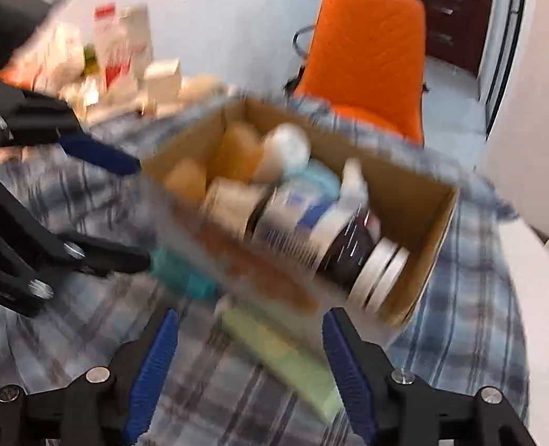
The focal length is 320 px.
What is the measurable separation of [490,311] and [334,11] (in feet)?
3.40

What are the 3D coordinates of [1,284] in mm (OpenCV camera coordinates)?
(-100, 22, 85)

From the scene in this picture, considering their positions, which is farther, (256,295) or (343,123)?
(343,123)

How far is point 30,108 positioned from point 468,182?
0.44 m

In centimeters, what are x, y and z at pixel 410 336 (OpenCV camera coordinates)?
(11.0, 8.9, 22.9)

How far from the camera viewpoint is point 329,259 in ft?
0.52

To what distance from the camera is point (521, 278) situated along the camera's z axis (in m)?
0.27

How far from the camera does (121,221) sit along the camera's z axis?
0.29m

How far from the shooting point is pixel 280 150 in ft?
0.84

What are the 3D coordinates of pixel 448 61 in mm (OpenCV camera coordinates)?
(2153, -1950, 3150)

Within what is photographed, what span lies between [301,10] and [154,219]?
1.93 metres

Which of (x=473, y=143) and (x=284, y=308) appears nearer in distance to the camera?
(x=284, y=308)

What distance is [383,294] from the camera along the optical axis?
0.15 metres

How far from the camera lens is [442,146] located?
6.151ft

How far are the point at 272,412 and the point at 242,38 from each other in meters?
1.57

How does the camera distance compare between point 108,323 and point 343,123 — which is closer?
point 108,323

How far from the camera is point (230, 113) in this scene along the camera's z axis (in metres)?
0.28

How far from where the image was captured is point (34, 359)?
0.19 m

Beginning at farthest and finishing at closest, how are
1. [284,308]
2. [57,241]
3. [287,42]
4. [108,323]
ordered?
[287,42], [108,323], [284,308], [57,241]

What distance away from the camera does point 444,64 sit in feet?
10.70

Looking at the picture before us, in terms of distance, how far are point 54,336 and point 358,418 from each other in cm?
25.2

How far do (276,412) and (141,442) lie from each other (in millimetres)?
95

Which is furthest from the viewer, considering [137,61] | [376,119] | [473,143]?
[473,143]
